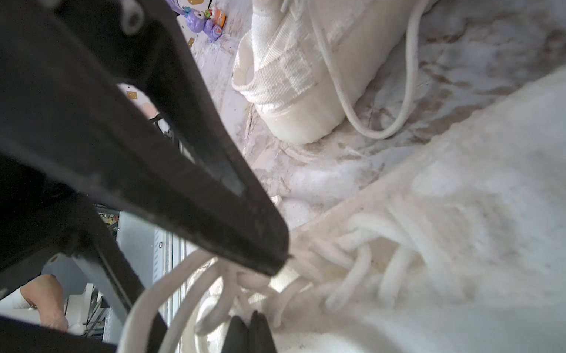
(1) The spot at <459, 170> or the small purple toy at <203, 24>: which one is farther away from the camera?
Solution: the small purple toy at <203, 24>
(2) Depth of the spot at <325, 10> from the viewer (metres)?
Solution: 0.131 metres
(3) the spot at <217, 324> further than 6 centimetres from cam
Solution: yes
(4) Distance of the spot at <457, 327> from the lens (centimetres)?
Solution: 7.8 centimetres
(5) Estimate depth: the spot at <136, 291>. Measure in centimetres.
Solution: 8.5 centimetres
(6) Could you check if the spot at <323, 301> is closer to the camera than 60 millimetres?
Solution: no
